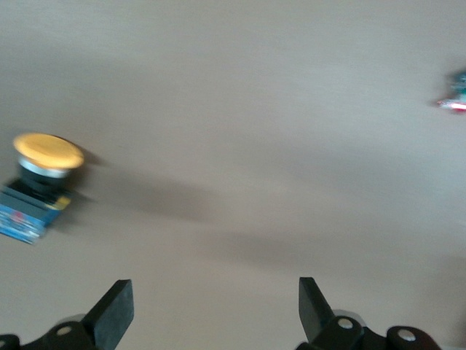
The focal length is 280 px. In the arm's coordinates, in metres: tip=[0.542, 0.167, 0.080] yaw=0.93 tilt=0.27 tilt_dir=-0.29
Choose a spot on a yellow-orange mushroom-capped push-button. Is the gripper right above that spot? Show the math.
Yellow-orange mushroom-capped push-button: at (47, 151)
Going straight down, the gripper lands at: (213, 212)
Error right in the picture: about -0.115 m
Error up in the picture: about 0.068 m
Picture right, in the arm's axes = (cos(yaw), sin(yaw)) = (cos(0.93), sin(0.93)) = (0.598, 0.802)
Picture up, in the arm's axes = (-sin(yaw), cos(yaw)) = (-0.802, 0.598)
Move = error right * picture right + error up * picture up = -0.115 * (0.598, 0.802) + 0.068 * (-0.802, 0.598) = (-0.123, -0.052) m
New position = tip + move = (0.542, 0.167) + (-0.123, -0.052) = (0.419, 0.115) m
Distance to move = sqrt((-0.123)^2 + (-0.052)^2) = 0.134 m
Lined up (within 0.02 m)? 0.134 >= 0.02, so no
